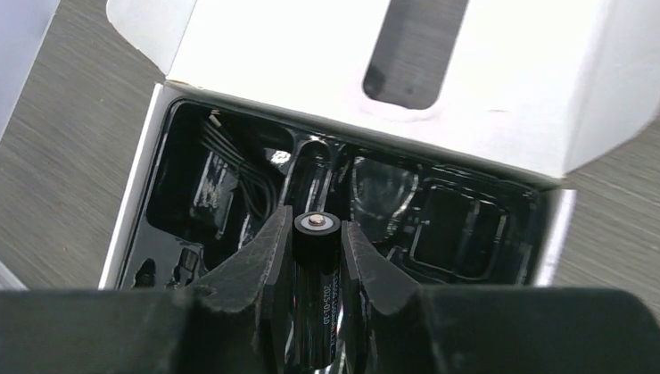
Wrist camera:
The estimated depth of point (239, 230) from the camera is 29.1 cm.
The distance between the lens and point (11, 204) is 41.0 cm.
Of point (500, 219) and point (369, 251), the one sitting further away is point (500, 219).
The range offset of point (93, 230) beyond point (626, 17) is 18.4 cm.
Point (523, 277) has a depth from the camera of 19.6 cm.
